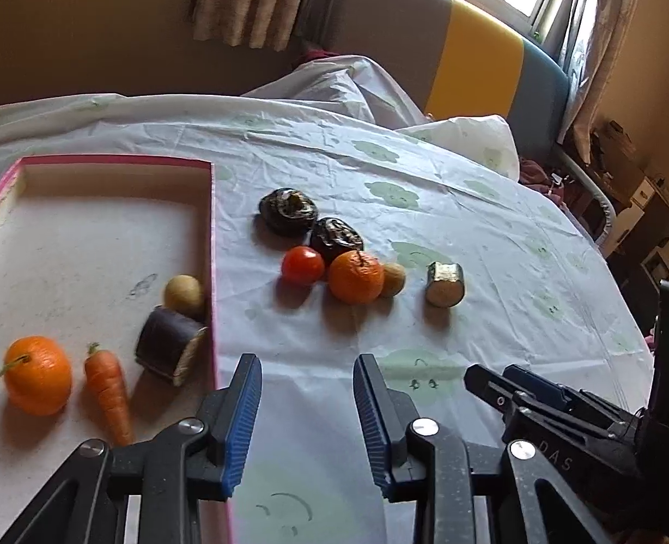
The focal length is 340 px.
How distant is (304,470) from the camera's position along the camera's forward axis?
15.3 centimetres

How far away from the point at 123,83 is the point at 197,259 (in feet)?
3.958

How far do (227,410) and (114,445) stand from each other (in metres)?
0.100

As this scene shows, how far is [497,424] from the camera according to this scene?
0.208 m

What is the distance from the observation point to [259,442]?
15.6 centimetres

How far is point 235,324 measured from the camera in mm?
201

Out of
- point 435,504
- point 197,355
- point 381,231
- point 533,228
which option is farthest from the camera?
point 533,228

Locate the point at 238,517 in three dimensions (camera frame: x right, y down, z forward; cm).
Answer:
(-4.3, 11.9, 12.5)

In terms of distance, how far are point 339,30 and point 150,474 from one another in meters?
1.072

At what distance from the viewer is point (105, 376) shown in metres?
0.129

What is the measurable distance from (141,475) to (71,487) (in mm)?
19

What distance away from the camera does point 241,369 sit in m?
0.105

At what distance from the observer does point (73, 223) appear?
0.196 metres

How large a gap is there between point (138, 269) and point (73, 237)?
6.4cm

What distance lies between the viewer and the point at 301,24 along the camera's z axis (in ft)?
2.981

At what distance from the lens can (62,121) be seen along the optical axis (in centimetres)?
26.4

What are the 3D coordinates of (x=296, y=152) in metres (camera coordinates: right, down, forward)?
(-0.042, -0.134, 0.359)

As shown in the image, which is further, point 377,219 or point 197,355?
point 377,219

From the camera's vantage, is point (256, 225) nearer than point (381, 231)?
Yes

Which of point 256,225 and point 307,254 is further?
point 256,225

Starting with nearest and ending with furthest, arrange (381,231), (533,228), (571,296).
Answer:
(381,231) < (571,296) < (533,228)

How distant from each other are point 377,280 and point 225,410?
0.161 m

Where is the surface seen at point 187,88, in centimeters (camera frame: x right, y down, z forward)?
(-51.8, -67.1, 99.9)
